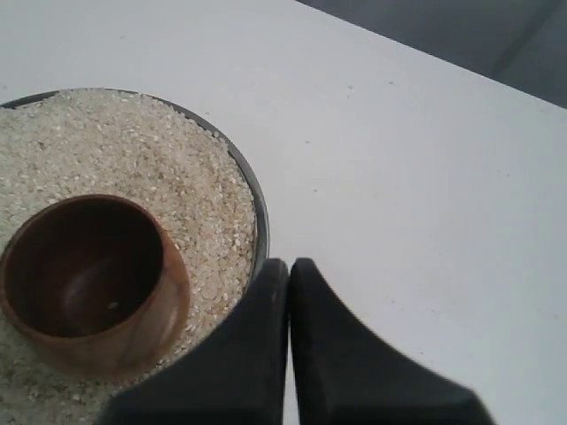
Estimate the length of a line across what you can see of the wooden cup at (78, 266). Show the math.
True span ≈ 8.8 cm
Edge pixels: (33, 216), (159, 356)
Apparent span = sqrt((159 - 33)^2 + (356 - 216)^2) = 188 px
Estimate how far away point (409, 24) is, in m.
0.606
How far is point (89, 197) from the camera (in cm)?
20.3
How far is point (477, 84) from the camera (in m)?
0.426
